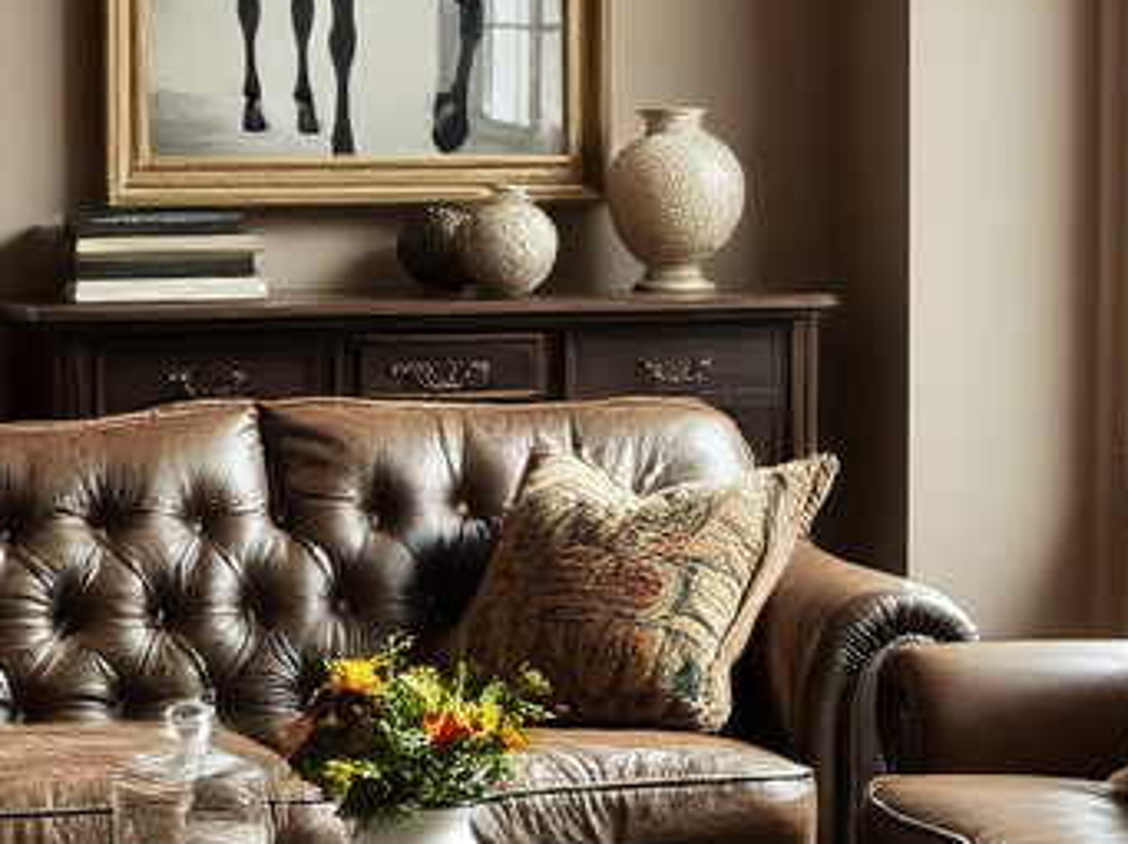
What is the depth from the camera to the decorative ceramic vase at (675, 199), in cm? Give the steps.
Edges: (676, 106), (675, 292)
Physical span parallel to the image plane ≈ 31.0 cm
Span in the image = sqrt((676 - 675)^2 + (292 - 106)^2) = 186 px
Focal length ≈ 3510 px
Depth = focal length * physical span / span in the image = 3510 * 31.0 / 186 = 585.0 cm
